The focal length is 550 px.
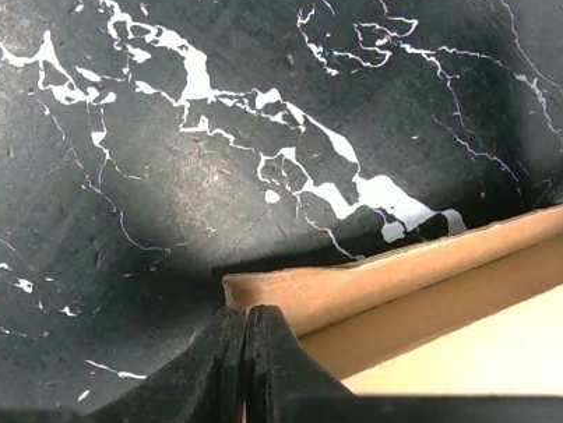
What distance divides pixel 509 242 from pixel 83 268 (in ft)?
0.438

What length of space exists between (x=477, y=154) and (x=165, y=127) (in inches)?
4.07

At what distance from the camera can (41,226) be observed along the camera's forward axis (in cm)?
14.6

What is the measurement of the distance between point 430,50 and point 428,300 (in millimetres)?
78

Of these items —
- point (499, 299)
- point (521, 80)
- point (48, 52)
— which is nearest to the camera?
point (48, 52)

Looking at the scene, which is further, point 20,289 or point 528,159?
point 528,159

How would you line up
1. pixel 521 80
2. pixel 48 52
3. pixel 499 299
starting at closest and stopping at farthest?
pixel 48 52
pixel 499 299
pixel 521 80

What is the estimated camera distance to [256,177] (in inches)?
6.43

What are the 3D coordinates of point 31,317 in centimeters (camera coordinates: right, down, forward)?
(-6.9, 2.9, 14.8)

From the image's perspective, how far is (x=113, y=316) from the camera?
6.09 inches

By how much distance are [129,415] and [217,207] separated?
9.3cm

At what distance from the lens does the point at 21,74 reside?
0.140m

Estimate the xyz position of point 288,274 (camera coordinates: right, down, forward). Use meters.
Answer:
(0.002, 0.018, 0.159)

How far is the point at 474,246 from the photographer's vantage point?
0.580 ft

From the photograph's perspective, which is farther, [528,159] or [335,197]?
[528,159]

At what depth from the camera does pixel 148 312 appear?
158 mm

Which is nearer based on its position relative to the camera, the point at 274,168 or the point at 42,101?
the point at 42,101

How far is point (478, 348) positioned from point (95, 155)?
121 mm

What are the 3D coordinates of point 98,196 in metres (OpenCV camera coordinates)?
(-0.050, -0.004, 0.150)

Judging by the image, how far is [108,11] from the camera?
0.145 meters

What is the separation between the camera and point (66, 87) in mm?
144

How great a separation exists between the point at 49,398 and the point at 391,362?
3.83 inches

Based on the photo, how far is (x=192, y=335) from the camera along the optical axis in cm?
16.3
